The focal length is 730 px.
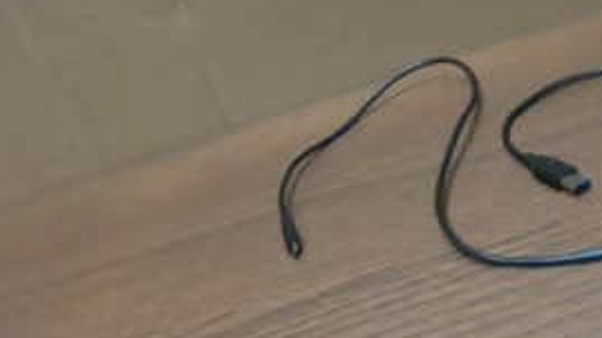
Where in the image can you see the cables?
(529, 260)

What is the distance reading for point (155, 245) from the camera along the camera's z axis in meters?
0.538

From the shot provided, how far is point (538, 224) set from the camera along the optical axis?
393mm

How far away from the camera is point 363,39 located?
2.010 ft

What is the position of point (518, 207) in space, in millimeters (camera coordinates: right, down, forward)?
(124, 21, 411)

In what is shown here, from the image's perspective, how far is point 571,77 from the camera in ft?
1.643

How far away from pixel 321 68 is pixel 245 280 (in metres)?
0.239

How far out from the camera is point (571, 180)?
403 millimetres

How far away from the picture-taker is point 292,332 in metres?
0.398

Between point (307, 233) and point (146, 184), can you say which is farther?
point (146, 184)

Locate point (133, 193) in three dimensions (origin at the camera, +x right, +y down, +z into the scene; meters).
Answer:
(-0.142, 0.020, 0.629)

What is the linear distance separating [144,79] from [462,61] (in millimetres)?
277

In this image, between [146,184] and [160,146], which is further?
[160,146]

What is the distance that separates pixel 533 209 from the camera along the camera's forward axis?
404mm

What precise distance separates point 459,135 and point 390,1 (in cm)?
15.4

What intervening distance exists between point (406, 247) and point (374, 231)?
0.030m

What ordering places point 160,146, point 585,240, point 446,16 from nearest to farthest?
1. point 585,240
2. point 446,16
3. point 160,146

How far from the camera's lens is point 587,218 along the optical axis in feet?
1.248
